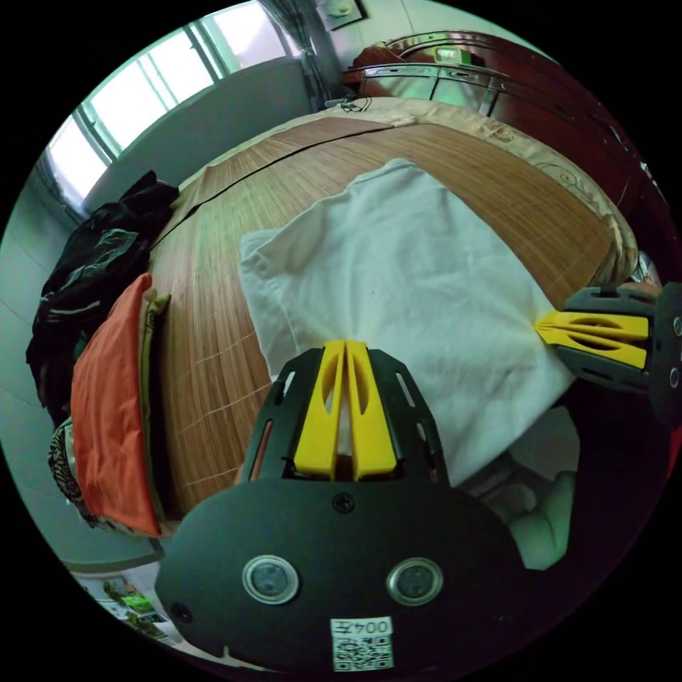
For this photo, is the spot at (x=522, y=377) or the spot at (x=163, y=334) closer to the camera?
Answer: the spot at (x=522, y=377)
How much distance separates the camera from the spot at (x=170, y=368)?
Answer: ~27.0 centimeters
Tell me whether the spot at (x=316, y=298) is closer to the camera than the spot at (x=369, y=478). Write 1 for yes and 0 for no.
Answer: 0
The spot at (x=515, y=296) — depth?
Answer: ~18.0 centimeters
How far from the camera would you say the spot at (x=455, y=311) is?
Answer: ~19.3 centimeters
